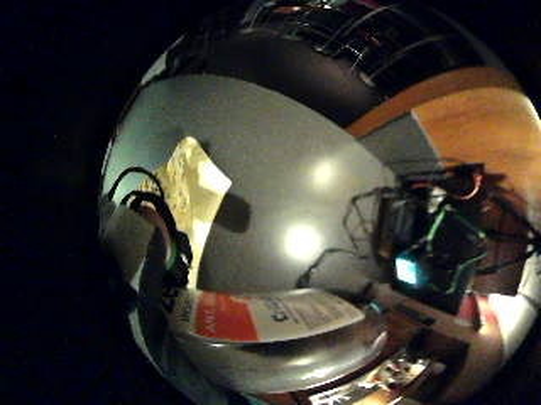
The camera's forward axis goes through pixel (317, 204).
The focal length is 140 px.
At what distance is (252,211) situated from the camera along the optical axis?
27.9 centimetres

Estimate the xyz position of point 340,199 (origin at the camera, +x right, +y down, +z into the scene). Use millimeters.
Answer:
(65, -11, 379)

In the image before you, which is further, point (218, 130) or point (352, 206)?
point (352, 206)

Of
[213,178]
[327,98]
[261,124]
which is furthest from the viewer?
[327,98]

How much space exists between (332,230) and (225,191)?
0.889ft

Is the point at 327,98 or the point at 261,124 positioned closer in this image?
the point at 261,124

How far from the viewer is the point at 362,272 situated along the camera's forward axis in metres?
0.406

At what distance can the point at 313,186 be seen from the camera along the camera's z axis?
346mm

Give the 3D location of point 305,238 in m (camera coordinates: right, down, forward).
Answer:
(-0.029, 0.084, 0.327)

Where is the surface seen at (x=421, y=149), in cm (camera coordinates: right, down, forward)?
(31.2, -16.3, 31.2)

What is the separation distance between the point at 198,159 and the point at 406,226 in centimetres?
64.0

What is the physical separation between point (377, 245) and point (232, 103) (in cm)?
63.0

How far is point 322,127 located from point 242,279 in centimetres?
45.4

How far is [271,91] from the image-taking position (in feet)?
0.998

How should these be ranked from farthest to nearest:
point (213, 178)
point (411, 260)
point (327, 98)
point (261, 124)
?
point (327, 98)
point (411, 260)
point (261, 124)
point (213, 178)

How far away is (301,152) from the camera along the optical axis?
33.7cm

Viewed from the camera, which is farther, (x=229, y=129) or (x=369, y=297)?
(x=369, y=297)

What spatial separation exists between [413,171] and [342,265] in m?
0.440

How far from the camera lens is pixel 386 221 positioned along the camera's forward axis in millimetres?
442

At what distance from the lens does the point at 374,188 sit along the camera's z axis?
442mm

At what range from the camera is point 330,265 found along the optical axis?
351 mm

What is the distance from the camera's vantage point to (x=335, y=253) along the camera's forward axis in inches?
14.19

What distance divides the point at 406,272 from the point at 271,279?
0.435 meters
